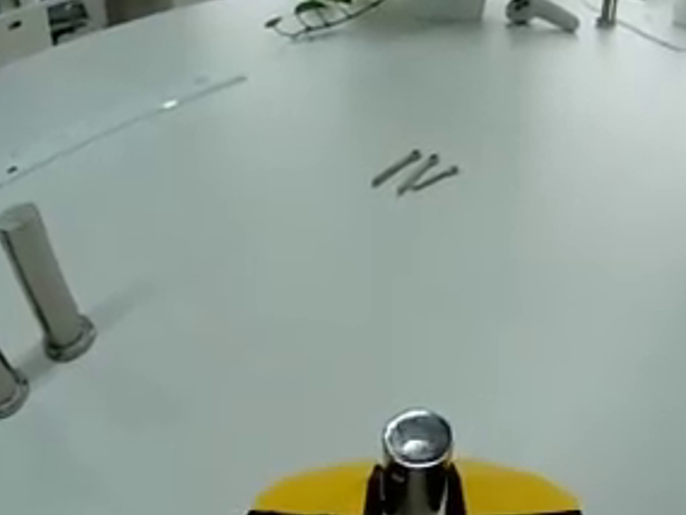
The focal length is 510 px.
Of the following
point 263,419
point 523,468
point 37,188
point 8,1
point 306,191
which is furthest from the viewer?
point 8,1

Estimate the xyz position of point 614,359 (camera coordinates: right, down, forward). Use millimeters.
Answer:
(108, 42, 181)

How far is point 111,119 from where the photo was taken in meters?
0.429

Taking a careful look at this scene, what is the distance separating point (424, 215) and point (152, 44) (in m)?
0.627

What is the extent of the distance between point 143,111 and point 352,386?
0.365m

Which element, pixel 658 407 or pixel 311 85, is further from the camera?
pixel 311 85

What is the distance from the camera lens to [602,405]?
0.538 feet

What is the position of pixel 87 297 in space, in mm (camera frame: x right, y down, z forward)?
(-125, 20, 227)

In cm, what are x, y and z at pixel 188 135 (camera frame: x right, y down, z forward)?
(-12.2, -9.4, 38.0)

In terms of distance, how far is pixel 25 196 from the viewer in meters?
0.316

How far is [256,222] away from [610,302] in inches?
7.26

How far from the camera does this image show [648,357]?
18.0cm

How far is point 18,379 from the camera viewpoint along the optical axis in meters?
0.178

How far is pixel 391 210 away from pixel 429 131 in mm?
119

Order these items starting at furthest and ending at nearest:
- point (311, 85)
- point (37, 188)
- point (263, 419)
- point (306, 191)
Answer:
point (311, 85), point (37, 188), point (306, 191), point (263, 419)

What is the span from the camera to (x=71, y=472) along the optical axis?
0.493 feet

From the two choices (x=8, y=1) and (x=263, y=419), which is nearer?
(x=263, y=419)

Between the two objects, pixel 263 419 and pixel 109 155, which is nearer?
pixel 263 419

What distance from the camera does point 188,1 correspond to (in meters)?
2.840

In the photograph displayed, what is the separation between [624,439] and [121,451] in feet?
0.580

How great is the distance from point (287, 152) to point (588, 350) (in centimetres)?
23.5

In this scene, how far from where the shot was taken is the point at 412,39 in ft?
2.051

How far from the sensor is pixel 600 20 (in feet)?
2.651
